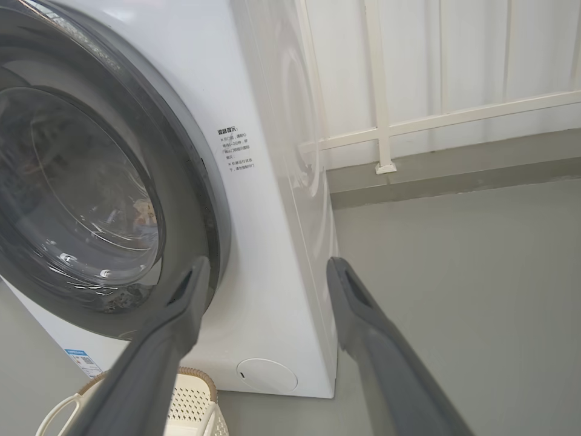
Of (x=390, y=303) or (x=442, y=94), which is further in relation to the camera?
(x=442, y=94)

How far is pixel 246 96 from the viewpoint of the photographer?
0.885 feet

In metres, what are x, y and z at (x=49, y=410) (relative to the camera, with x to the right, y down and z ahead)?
(-0.543, 0.437, 0.598)

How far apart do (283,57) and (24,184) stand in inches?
17.00

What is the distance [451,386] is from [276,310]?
329 millimetres

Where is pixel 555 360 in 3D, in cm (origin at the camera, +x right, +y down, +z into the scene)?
(42.3, 22.8, 50.3)

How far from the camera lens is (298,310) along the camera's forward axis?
1.307 ft

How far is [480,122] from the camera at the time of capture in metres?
1.081

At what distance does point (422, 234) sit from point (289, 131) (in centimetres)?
67.7

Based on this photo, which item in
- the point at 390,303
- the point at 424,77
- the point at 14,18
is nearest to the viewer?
the point at 14,18

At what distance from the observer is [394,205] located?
1.084m

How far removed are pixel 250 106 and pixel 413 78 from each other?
2.931 ft

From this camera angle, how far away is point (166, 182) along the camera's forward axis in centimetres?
28.9

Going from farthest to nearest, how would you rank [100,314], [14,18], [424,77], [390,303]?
[424,77]
[390,303]
[100,314]
[14,18]

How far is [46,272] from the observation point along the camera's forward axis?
429mm

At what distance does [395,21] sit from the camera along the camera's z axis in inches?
35.46

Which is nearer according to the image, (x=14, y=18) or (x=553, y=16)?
(x=14, y=18)

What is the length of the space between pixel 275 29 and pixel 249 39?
80mm

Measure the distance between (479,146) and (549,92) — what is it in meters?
0.242

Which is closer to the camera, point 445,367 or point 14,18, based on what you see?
point 14,18

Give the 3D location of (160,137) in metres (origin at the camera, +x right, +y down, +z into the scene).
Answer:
(-0.117, -0.073, 0.256)

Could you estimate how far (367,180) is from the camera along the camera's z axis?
3.643ft

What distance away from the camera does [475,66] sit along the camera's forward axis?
3.128ft
